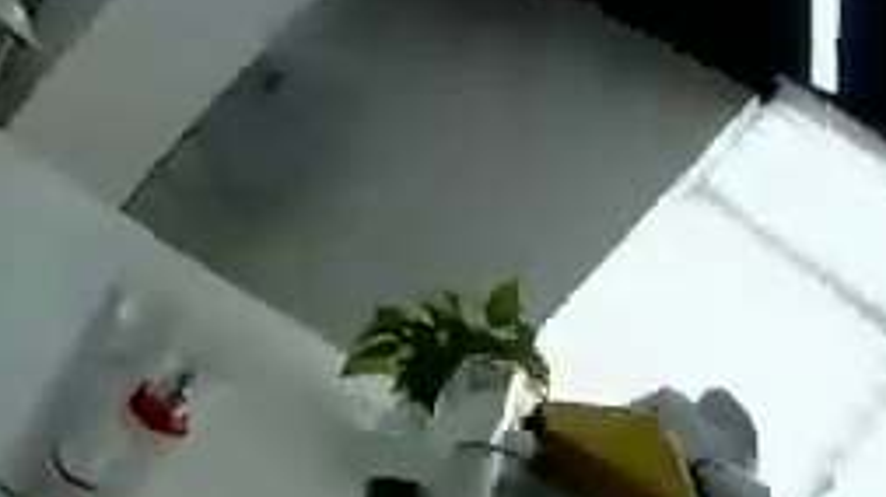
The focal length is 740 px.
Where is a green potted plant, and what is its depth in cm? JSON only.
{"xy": [414, 348], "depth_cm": 125.0}
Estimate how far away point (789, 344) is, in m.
2.60
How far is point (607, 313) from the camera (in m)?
2.81
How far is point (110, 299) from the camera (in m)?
0.34
